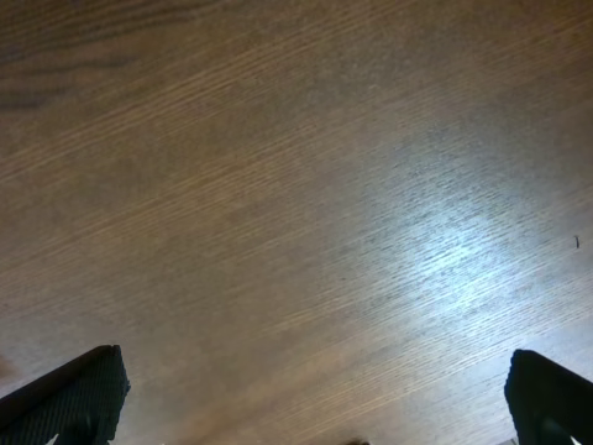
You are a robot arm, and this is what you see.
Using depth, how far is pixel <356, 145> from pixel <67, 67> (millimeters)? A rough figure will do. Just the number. 163
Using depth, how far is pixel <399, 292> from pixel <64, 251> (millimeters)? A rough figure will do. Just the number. 216
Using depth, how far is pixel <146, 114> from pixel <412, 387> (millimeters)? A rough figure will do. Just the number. 264
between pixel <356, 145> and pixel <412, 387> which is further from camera pixel <412, 387>
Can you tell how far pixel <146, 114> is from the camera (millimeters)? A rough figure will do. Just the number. 225
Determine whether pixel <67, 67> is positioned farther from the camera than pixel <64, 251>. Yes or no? no
